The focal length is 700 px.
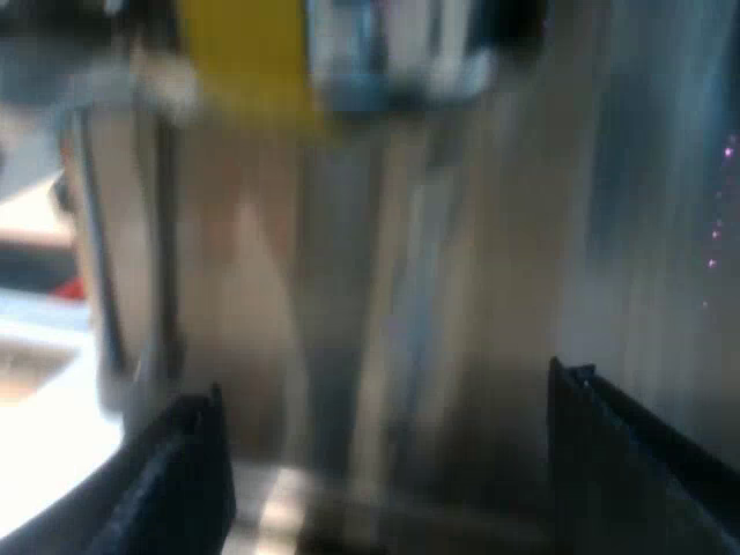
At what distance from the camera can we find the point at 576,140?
0.151 metres

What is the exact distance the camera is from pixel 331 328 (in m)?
0.189

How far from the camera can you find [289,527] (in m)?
0.199

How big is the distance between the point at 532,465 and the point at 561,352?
0.035 metres

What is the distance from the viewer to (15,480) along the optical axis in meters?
0.228

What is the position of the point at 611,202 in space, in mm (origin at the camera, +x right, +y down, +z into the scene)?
(50, -19, 154)

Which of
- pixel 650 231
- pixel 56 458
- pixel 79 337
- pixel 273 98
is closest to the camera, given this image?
pixel 273 98

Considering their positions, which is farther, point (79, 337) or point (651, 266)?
point (79, 337)

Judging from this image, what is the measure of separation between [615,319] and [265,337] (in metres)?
0.093

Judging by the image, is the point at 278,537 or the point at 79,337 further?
the point at 79,337

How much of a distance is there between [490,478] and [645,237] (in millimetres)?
78

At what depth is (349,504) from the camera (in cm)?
20.5

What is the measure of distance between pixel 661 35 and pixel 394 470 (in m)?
0.130

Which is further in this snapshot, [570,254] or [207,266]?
[207,266]

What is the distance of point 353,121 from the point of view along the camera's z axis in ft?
0.318

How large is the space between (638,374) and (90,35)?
134 millimetres

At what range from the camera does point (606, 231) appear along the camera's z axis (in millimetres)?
157

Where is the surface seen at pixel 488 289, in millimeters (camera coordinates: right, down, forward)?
(26, 0, 170)

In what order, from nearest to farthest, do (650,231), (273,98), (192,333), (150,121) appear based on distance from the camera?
1. (273,98)
2. (650,231)
3. (150,121)
4. (192,333)

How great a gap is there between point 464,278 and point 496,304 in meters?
0.010

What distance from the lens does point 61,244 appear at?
46.5 cm

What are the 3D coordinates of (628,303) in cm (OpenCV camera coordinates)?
(5.7, 0.3, 16.2)

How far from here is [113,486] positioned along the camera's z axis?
0.270ft
